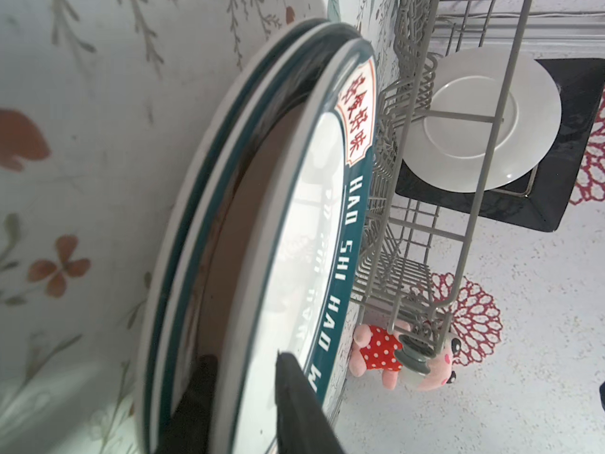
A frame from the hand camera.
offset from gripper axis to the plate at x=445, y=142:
248 millimetres right and 48 millimetres down.
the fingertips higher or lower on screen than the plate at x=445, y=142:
Lower.
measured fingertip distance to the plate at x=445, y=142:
416 millimetres.
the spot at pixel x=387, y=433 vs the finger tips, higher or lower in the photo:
Lower.
